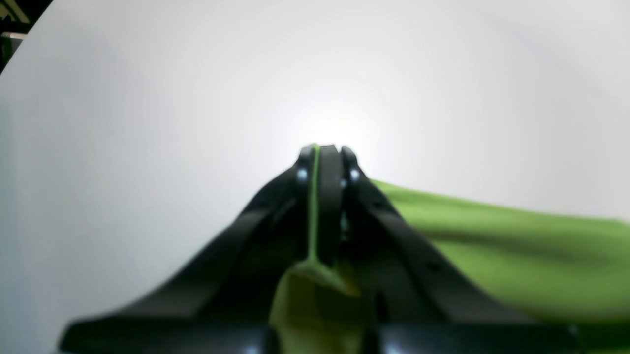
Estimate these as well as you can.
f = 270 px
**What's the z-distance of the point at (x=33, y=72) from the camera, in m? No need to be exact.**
About 0.21 m.

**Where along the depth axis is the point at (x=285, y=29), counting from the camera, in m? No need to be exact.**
About 0.24 m.

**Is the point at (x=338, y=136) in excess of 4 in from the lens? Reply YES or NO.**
YES.

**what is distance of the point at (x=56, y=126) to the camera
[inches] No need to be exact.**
About 7 in.

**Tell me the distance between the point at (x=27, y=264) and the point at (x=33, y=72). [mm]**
About 154 mm.

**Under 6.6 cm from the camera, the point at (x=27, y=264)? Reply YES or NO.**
NO.

